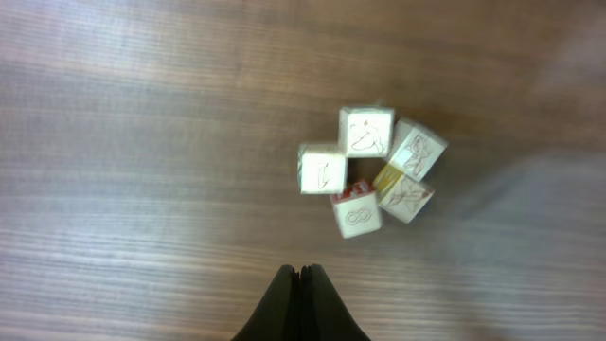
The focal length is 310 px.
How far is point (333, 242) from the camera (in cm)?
26.3
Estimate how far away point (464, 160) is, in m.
0.25
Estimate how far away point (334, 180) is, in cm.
21.1
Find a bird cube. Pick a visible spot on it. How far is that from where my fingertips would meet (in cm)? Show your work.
Where the fingertips would meet: pixel (301, 280), depth ≈ 9.5 cm
Bird cube: pixel (354, 203), depth ≈ 21.8 cm
Ahead = object depth − fingertip depth = 21.8 − 9.5 = 12.3 cm
Right of the fingertips ≈ 3.6 cm
Down from the fingertips ≈ -1.1 cm
Distance = √(ahead² + right² + down²) = √(12.3² + 3.6² + (-1.1)²) = 12.9 cm
